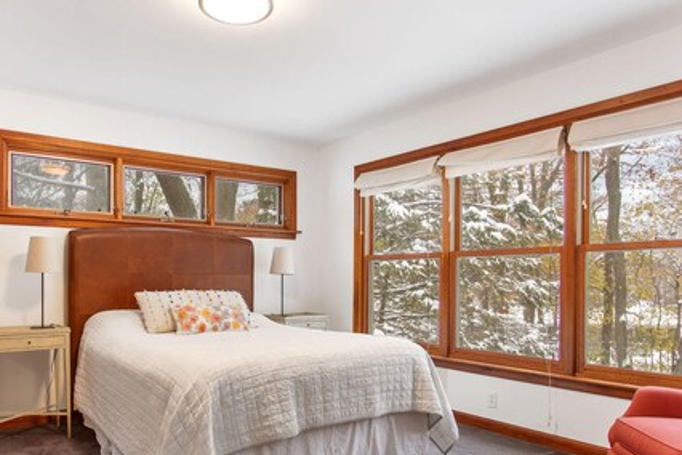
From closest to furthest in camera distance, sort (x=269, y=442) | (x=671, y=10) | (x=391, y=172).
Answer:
(x=269, y=442) < (x=671, y=10) < (x=391, y=172)

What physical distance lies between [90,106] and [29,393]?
7.30ft

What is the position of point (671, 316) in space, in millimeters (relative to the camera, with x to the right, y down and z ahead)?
(1841, 515, 3051)

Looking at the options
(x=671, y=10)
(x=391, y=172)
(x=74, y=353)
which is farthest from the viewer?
(x=391, y=172)

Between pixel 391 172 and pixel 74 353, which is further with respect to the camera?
pixel 391 172

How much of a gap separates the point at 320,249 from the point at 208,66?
7.90 feet

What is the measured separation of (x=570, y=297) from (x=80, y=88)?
362 centimetres

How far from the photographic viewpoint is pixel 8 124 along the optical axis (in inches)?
136

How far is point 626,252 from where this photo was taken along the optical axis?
128 inches

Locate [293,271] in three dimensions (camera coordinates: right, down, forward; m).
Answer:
(-0.47, 0.43, 4.81)

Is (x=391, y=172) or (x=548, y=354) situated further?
(x=391, y=172)

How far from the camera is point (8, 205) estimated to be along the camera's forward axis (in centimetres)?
344

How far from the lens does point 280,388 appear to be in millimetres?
2280

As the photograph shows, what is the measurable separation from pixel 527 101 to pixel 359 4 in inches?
64.2

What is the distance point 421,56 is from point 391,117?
1211 millimetres

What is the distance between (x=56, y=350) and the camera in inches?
132

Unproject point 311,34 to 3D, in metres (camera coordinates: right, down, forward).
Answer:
(-0.18, -1.06, 2.90)

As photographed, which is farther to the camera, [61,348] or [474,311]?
[474,311]

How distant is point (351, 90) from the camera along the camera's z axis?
3790mm

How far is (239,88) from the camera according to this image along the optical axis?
3.65m

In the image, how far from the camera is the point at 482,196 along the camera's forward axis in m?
4.02

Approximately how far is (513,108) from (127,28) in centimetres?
259

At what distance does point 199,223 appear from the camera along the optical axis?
4.42 meters
